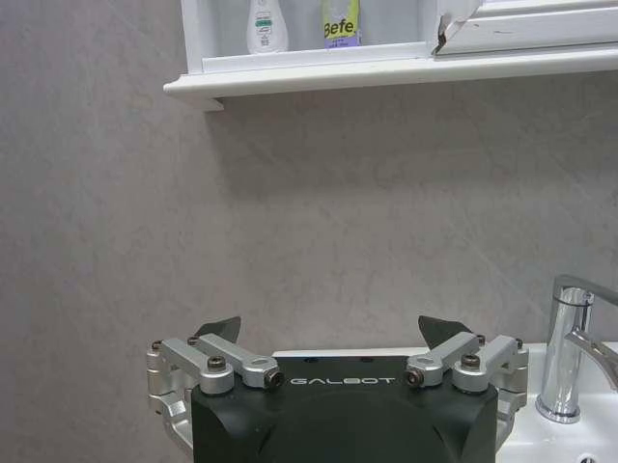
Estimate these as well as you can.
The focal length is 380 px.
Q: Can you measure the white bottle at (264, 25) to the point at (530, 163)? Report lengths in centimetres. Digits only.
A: 27.5
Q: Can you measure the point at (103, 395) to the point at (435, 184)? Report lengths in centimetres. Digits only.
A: 43.7
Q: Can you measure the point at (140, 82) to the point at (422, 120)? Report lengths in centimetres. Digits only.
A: 27.8
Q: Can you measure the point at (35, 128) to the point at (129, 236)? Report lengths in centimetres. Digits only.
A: 14.5
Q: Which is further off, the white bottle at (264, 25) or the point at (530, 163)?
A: point at (530, 163)
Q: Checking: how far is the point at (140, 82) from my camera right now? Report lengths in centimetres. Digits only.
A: 37.2
